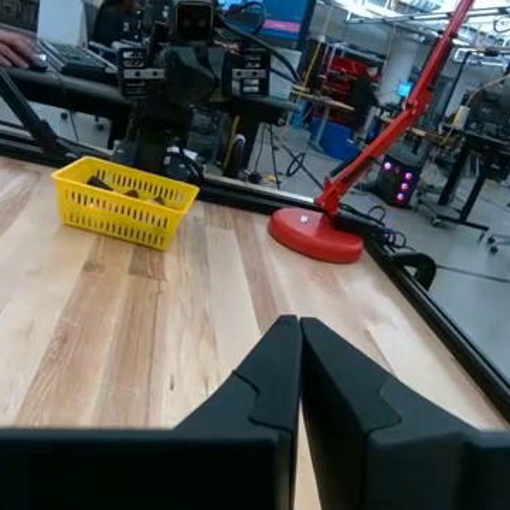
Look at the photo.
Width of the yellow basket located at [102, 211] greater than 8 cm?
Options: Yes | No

Yes

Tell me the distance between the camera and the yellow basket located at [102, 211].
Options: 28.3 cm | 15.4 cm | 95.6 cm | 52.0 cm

52.0 cm

